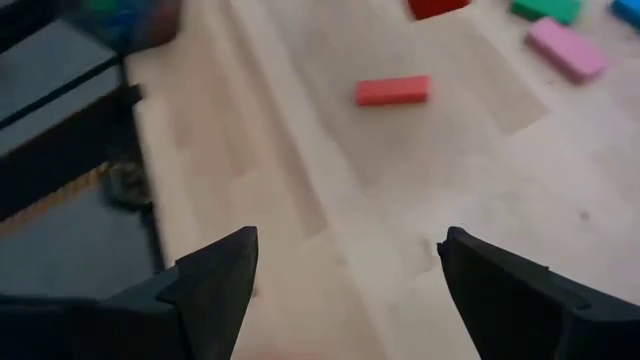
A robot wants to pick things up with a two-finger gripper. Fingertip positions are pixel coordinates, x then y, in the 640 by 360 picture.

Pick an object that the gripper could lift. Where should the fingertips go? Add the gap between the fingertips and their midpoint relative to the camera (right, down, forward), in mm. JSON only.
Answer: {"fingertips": [[390, 111], [392, 74]], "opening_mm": 46, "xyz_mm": [75, -97, 350]}

